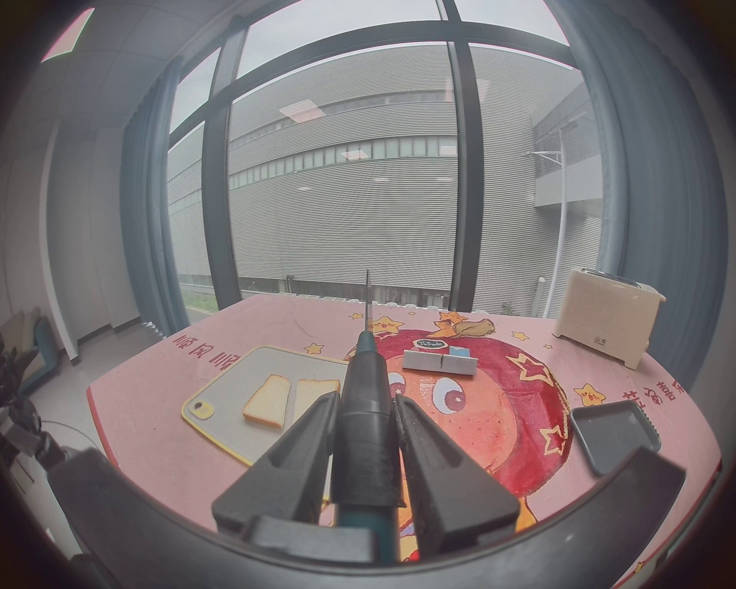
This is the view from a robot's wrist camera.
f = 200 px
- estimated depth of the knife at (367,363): 8.9 centimetres.
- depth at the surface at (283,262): 113.1 centimetres.
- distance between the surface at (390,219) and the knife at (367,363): 88.5 centimetres.
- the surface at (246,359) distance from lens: 31.5 centimetres.
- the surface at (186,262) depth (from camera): 139.8 centimetres.
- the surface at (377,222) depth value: 90.4 centimetres.
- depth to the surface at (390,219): 88.1 centimetres.
